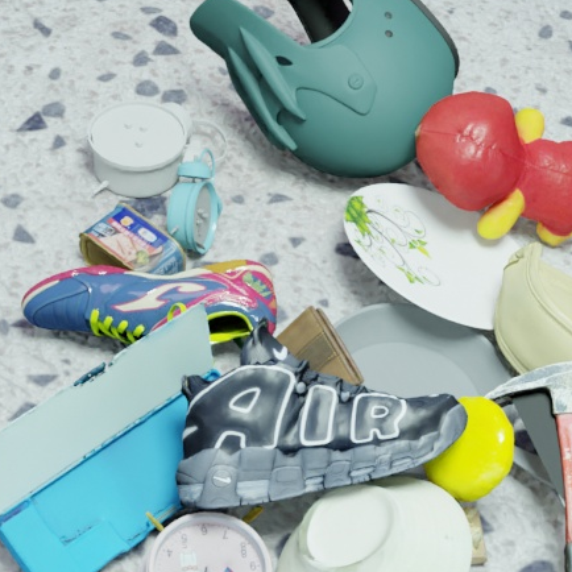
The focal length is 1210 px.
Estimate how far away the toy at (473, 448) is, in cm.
105.1
